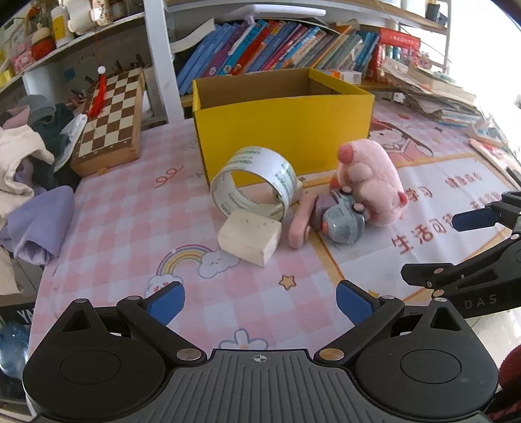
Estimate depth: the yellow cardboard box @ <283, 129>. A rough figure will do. 0.28 metres.
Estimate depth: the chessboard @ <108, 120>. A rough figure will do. 0.39 metres.
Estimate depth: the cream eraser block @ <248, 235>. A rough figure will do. 0.23 metres.
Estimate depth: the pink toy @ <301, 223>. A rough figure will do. 0.24 metres.
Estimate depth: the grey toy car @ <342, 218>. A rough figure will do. 0.23 metres.
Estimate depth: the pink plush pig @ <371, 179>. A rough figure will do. 0.24 metres.
